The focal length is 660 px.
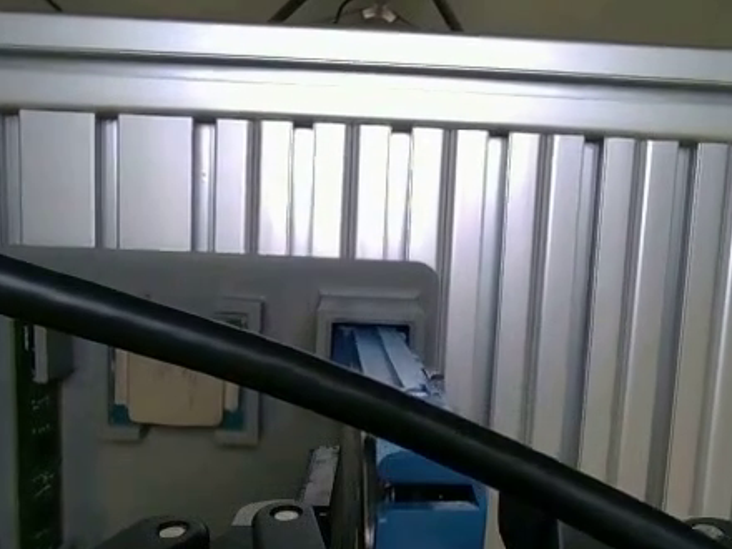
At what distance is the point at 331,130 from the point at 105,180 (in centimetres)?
9.4

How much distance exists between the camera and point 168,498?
0.271 m

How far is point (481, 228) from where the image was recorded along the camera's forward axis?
0.894 ft

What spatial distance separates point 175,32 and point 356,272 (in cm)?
11.9

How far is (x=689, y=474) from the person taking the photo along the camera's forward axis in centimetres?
28.3

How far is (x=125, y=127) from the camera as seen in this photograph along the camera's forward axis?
0.265 metres

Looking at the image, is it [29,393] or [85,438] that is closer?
[29,393]

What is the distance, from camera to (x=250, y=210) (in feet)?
0.884

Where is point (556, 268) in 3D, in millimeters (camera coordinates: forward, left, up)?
(275, -80, 2)

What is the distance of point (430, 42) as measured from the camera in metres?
0.266

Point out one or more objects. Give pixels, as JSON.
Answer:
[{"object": "black cable", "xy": [175, 330]}]

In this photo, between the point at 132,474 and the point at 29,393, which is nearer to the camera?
the point at 29,393

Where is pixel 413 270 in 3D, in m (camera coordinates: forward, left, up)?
(0.266, -0.019, 0.002)

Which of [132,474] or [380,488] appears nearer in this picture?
[380,488]

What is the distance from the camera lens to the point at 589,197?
275mm

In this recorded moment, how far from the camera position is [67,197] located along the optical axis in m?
0.267

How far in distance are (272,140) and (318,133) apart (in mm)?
19

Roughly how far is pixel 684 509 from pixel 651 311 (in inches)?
3.55
